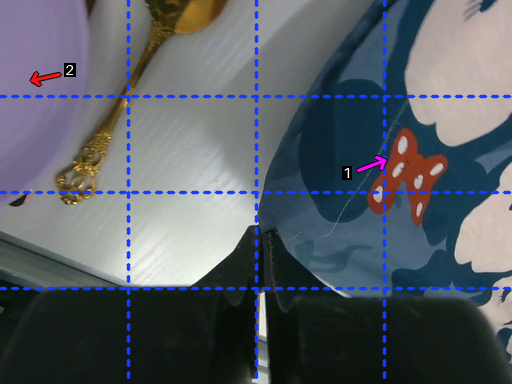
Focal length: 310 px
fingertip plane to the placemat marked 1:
0.06 m
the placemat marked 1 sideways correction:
right: 0.08 m
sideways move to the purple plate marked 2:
left: 0.11 m
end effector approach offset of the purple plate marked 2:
0.05 m
